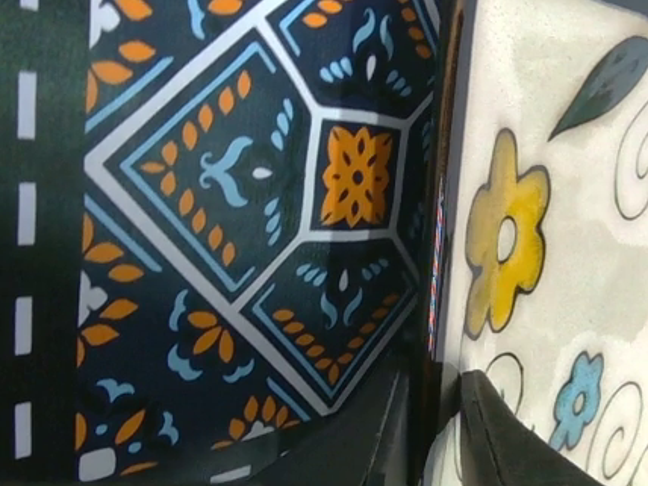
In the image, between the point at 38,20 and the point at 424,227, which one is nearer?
the point at 38,20

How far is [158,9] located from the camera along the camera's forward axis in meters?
0.102

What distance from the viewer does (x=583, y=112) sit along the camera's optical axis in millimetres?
162

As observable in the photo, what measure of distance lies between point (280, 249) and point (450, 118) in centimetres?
4.2

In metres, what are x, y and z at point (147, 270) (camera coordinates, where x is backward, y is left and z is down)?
(-0.109, 0.027, 0.005)

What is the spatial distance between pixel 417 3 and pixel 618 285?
12.0 cm

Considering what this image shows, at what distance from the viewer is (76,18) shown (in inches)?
3.74

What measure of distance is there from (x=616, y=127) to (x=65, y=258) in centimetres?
14.6

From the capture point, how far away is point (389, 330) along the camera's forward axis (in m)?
0.150

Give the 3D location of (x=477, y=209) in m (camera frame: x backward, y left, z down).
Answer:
(-0.141, -0.034, -0.007)

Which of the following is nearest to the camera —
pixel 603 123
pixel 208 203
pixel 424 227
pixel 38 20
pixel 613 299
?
pixel 38 20

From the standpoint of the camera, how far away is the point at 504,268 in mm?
155

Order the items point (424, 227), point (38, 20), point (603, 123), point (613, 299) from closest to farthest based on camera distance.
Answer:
1. point (38, 20)
2. point (424, 227)
3. point (603, 123)
4. point (613, 299)

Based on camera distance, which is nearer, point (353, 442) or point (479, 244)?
point (353, 442)

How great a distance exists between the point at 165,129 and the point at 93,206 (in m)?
0.016

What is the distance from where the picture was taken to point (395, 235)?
0.474 feet

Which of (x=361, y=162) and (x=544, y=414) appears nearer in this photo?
(x=361, y=162)

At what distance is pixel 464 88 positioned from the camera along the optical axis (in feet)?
0.431

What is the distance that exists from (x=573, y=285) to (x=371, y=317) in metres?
0.072

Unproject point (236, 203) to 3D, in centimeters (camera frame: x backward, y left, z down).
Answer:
(-11.7, 1.4, -0.7)

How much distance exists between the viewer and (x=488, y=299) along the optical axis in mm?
153

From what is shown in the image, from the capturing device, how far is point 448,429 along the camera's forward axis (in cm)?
14.7

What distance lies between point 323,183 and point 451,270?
34mm
